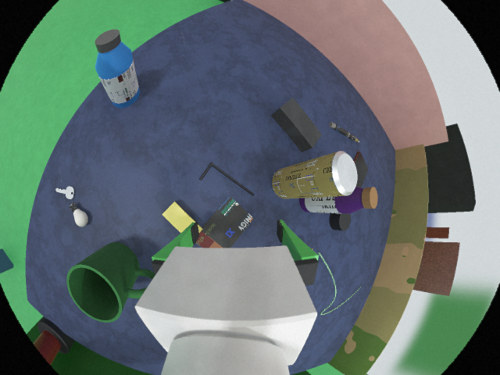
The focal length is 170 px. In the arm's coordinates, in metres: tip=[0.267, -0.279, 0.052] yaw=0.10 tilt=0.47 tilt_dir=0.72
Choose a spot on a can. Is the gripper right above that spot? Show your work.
Can: pixel (317, 177)
Where the gripper would land: (220, 221)
Gap right in the image ≈ 0.088 m
Gap up in the image ≈ 0.054 m
Image right, in the arm's axes = (cos(yaw), sin(yaw)) = (cos(0.10), sin(0.10)) = (0.995, 0.100)
Image up, in the arm's axes = (-sin(yaw), cos(yaw)) = (-0.100, 0.995)
Move = gap right * image right + gap up * image up = 0.088 * (0.995, 0.100) + 0.054 * (-0.100, 0.995) = (0.082, 0.063) m
New position = tip + move = (0.267, -0.279) + (0.082, 0.063) = (0.349, -0.216) m
Distance to move = sqrt(0.082^2 + 0.063^2) = 0.103 m
Lined up (within 0.02 m)? 0.103 >= 0.02, so no
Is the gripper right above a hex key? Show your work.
Hex key: pixel (226, 175)
Where the gripper would land: (220, 221)
Gap right in the image ≈ 0.011 m
Gap up in the image ≈ 0.068 m
Image right, in the arm's axes = (cos(yaw), sin(yaw)) = (cos(0.10), sin(0.10)) = (0.995, 0.100)
Image up, in the arm's axes = (-sin(yaw), cos(yaw)) = (-0.100, 0.995)
Move = gap right * image right + gap up * image up = 0.011 * (0.995, 0.100) + 0.068 * (-0.100, 0.995) = (0.004, 0.069) m
New position = tip + move = (0.267, -0.279) + (0.004, 0.069) = (0.271, -0.210) m
Distance to move = sqrt(0.004^2 + 0.069^2) = 0.069 m
Lined up (within 0.02 m)? 0.069 >= 0.02, so no
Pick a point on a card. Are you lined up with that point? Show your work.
Card: pixel (224, 226)
Where the gripper would land: (220, 221)
Gap right in the image ≈ 0.006 m
Gap up in the image ≈ -0.008 m
Image right, in the arm's axes = (cos(yaw), sin(yaw)) = (cos(0.10), sin(0.10)) = (0.995, 0.100)
Image up, in the arm's axes = (-sin(yaw), cos(yaw)) = (-0.100, 0.995)
Move = gap right * image right + gap up * image up = 0.006 * (0.995, 0.100) + (-0.008) * (-0.100, 0.995) = (0.007, -0.007) m
New position = tip + move = (0.267, -0.279) + (0.007, -0.007) = (0.274, -0.286) m
Distance to move = sqrt(0.007^2 + (-0.007)^2) = 0.010 m
Lined up (within 0.02 m)? 0.010 < 0.02, so yes
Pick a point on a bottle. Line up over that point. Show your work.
Bottle: pixel (341, 202)
Where the gripper would land: (220, 221)
Gap right in the image ≈ 0.150 m
Gap up in the image ≈ 0.021 m
Image right, in the arm's axes = (cos(yaw), sin(yaw)) = (cos(0.10), sin(0.10)) = (0.995, 0.100)
Image up, in the arm's axes = (-sin(yaw), cos(yaw)) = (-0.100, 0.995)
Move = gap right * image right + gap up * image up = 0.150 * (0.995, 0.100) + 0.021 * (-0.100, 0.995) = (0.147, 0.036) m
New position = tip + move = (0.267, -0.279) + (0.147, 0.036) = (0.414, -0.243) m
Distance to move = sqrt(0.147^2 + 0.036^2) = 0.151 m
Lined up before the move (within 0.02 m)? 0.151 >= 0.02, so no
